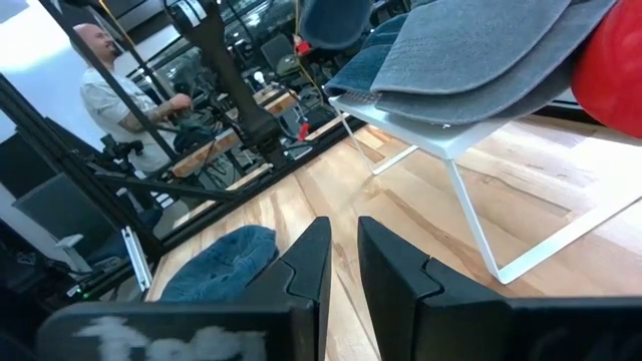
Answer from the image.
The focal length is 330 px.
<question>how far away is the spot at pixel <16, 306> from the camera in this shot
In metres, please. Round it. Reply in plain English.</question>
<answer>It's roughly 0.67 m from the lens.</answer>
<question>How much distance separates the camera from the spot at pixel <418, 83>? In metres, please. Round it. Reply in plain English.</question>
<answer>Looks like 0.22 m.</answer>
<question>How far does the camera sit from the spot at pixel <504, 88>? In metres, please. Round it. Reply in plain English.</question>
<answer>Depth: 0.20 m.</answer>
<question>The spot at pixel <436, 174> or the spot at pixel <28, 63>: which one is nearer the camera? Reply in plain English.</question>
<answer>I'd say the spot at pixel <436, 174>.</answer>
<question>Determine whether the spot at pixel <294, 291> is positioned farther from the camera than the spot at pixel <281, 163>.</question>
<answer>no</answer>
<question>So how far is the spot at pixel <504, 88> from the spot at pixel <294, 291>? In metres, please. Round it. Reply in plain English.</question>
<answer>Somewhere around 0.19 m.</answer>
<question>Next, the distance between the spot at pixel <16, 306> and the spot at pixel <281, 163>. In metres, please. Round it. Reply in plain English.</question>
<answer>Around 0.62 m, point to point.</answer>
